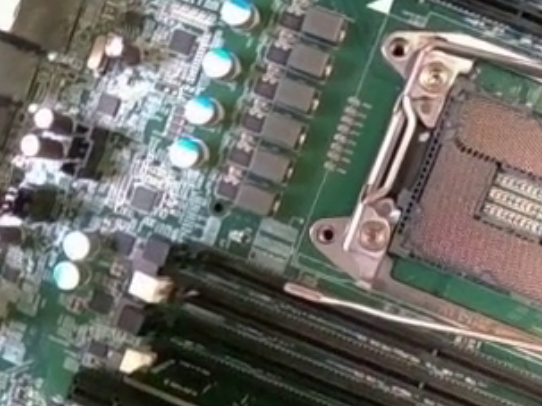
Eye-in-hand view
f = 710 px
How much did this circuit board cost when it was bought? I can't tell its price from the photo.
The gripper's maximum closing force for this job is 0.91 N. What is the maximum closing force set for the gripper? The maximum closing force is 0.91 N.
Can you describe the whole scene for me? This is a close view of a green circuit board, seen at an angle. A processor socket with a metal frame is on the right, long dark slots run along the bottom, and many small parts, including shiny round capacitors, fill the left side. The left side is lit much more brightly than the rest.
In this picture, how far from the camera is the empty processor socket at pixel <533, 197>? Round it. Close to 19 cm.
